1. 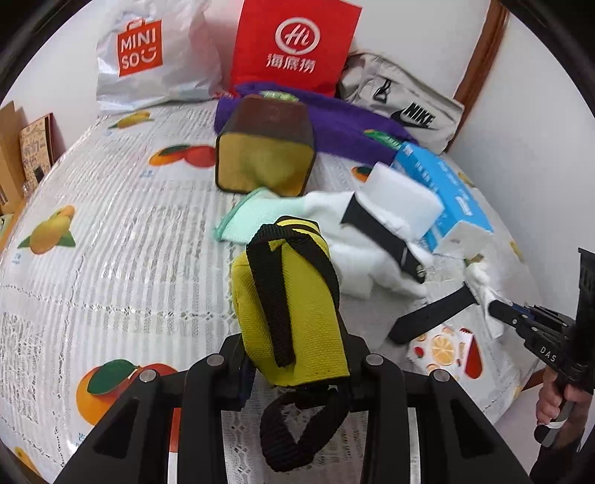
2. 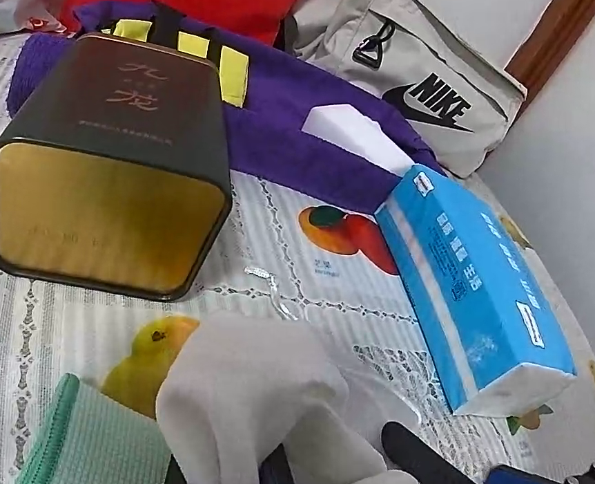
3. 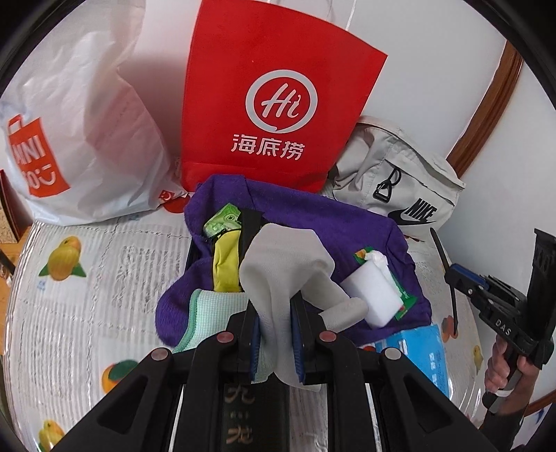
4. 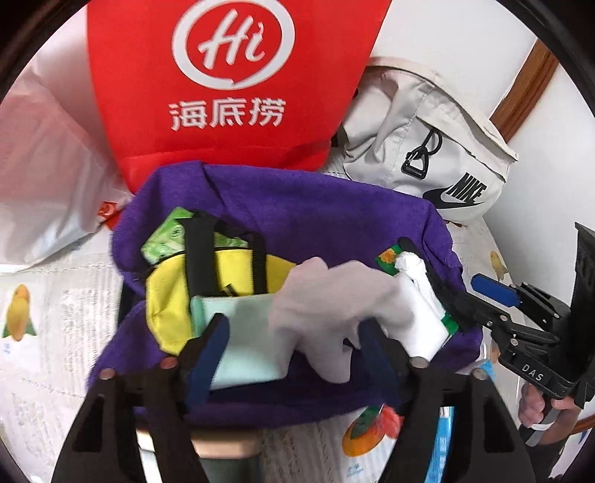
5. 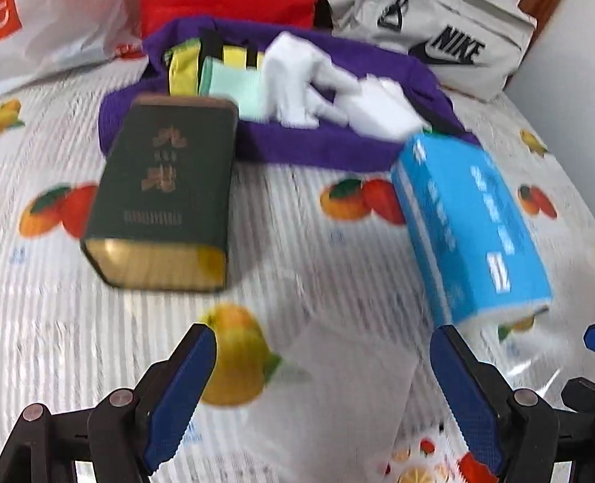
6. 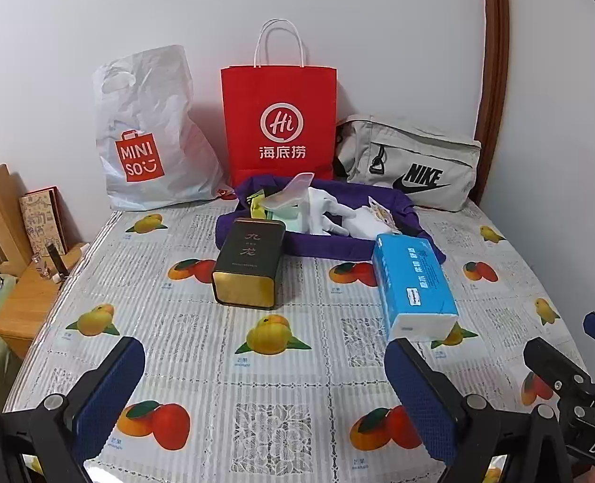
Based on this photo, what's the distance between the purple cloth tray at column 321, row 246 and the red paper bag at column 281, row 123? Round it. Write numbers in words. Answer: Eleven inches.
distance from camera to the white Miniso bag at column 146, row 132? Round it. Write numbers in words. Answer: Seventeen inches.
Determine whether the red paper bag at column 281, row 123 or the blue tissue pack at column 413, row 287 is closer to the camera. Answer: The blue tissue pack.
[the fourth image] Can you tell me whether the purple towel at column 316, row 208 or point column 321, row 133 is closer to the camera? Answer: Point column 321, row 133.
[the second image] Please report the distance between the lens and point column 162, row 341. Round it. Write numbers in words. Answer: Six inches.
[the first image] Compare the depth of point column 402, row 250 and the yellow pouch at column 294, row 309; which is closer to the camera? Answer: The yellow pouch at column 294, row 309.
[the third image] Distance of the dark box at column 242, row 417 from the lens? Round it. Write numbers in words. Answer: Four inches.
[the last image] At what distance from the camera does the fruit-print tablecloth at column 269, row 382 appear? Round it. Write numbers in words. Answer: Eleven inches.
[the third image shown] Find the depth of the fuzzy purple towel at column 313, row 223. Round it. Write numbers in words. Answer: Thirteen inches.
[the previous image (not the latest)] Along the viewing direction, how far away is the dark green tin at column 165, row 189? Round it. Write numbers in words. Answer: Seven inches.
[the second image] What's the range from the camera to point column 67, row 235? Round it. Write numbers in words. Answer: Five inches.
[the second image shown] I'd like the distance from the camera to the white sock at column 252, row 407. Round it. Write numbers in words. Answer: Four inches.
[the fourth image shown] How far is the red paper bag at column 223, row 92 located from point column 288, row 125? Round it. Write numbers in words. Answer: Three inches.
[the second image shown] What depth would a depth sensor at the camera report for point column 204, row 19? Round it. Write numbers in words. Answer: Sixteen inches.
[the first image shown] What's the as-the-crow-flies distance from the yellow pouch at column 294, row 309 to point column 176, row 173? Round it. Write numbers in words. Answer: Eight inches.
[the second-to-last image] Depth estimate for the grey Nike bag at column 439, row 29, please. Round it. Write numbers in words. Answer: Fourteen inches.
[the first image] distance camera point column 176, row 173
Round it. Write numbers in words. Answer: Eight inches.
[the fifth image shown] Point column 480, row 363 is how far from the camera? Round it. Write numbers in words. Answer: Three inches.
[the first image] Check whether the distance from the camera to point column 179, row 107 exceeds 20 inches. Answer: No.
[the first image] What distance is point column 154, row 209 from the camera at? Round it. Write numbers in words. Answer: Seven inches.
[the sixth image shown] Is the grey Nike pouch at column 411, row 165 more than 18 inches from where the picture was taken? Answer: Yes.
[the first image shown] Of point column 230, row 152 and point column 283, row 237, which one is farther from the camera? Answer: Point column 230, row 152.
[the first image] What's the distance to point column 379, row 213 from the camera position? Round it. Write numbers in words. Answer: Seven inches.
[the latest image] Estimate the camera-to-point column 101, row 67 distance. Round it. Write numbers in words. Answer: Fourteen inches.
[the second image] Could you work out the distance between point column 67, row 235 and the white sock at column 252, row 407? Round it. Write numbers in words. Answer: Four inches.
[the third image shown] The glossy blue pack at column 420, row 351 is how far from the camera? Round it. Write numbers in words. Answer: Seven inches.
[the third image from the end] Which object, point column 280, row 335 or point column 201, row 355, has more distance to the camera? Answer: Point column 280, row 335.
